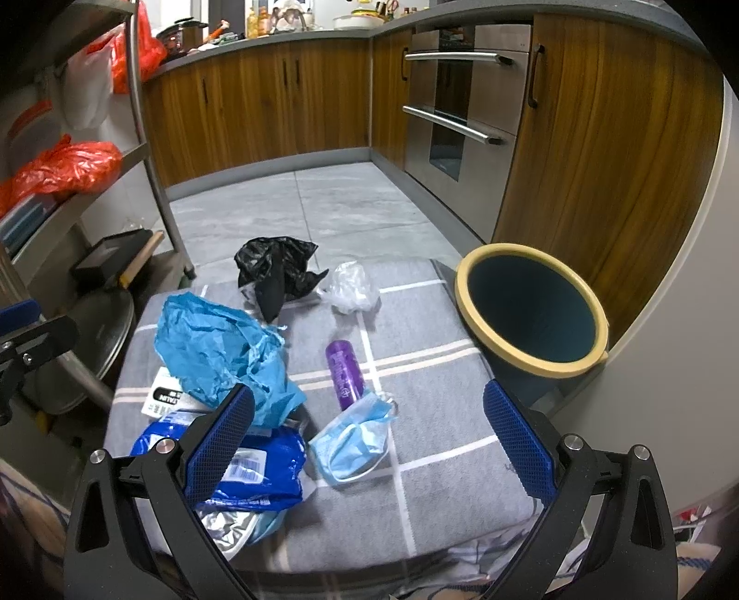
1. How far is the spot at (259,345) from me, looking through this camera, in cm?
28.7 cm
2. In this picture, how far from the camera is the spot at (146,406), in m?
0.245 m
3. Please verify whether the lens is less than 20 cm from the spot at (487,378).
nope
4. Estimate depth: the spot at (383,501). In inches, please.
8.5 in
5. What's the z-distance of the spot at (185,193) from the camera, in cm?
124.9 cm
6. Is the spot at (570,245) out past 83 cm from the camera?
nope
